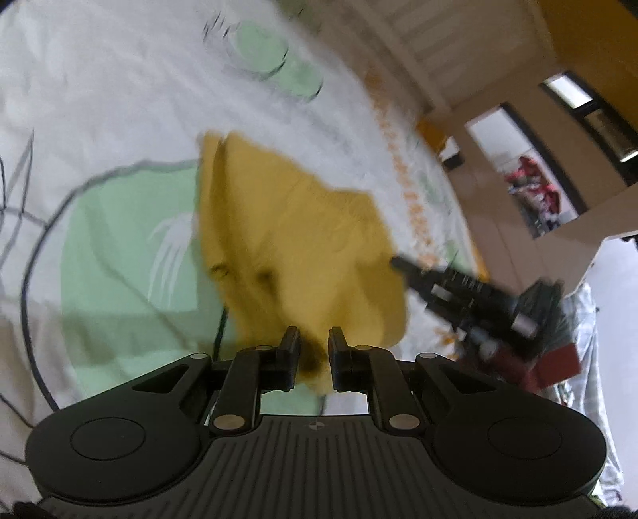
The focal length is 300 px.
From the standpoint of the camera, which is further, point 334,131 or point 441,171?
point 441,171

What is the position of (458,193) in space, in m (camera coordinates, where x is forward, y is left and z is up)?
(1.162, -0.626, 0.320)

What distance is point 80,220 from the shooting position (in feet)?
0.449

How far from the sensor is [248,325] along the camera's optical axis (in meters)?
0.198

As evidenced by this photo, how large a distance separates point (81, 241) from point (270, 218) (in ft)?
0.476

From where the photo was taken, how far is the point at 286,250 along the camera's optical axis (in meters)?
0.228

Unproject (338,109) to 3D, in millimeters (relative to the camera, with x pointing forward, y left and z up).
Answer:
(568, -49, 334)

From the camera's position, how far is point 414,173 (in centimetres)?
84.6

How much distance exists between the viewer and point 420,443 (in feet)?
0.177

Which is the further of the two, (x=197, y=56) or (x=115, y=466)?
(x=197, y=56)

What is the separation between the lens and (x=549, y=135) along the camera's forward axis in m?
0.884

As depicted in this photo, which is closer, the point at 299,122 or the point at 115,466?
the point at 115,466

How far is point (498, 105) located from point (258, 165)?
1.458m

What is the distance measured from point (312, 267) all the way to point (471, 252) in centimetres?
79.4

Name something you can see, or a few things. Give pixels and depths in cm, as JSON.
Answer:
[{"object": "yellow knitted garment", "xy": [295, 224], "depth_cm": 25.2}, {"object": "white printed bed sheet", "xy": [100, 80], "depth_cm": 17.2}]

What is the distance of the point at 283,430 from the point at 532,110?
155.3 centimetres

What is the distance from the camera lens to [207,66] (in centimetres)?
31.1

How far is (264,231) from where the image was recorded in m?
0.221
